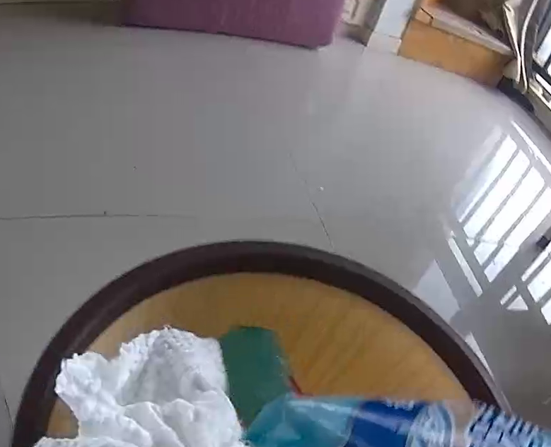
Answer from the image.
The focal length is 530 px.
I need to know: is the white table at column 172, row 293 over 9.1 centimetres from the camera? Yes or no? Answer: I don't see a white table.
Is there a pale tiled floor in view? Yes or no? Answer: yes
How far is the spot at pixel column 134, row 19 from me, looking through this camera? [cm] Tell me briefly. Answer: 162.8 centimetres, roughly.
How much distance separates the camera from the crumpled white tissue at column 151, row 421? [cm] Use a full sentence. Answer: The crumpled white tissue at column 151, row 421 sits about 12.9 centimetres away.
What's the depth of the spot at pixel column 135, row 245 in this frame? [cm] Tell me briefly. Answer: Estimated at 95.8 centimetres.
